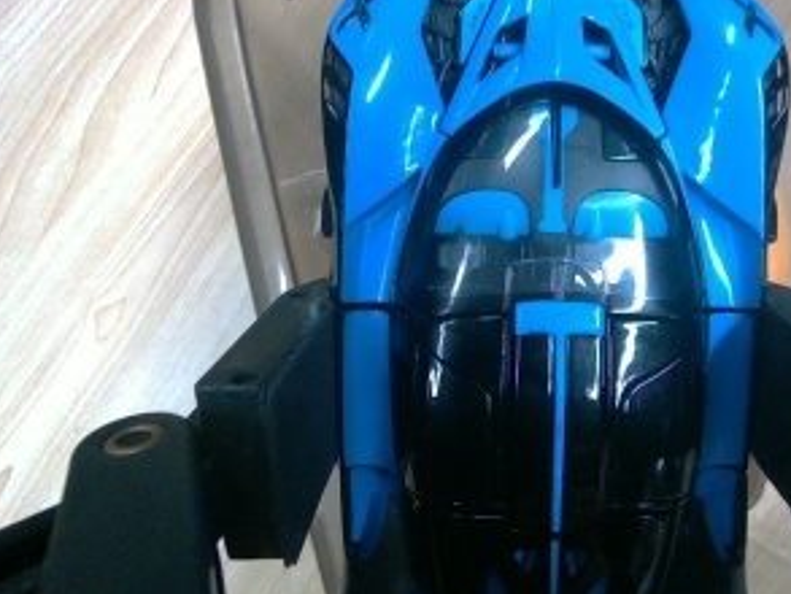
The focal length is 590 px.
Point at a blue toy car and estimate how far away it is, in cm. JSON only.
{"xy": [554, 103], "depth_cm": 8.0}
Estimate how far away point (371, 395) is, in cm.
8.1
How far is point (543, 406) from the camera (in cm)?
7.3
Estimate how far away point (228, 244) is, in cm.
26.0
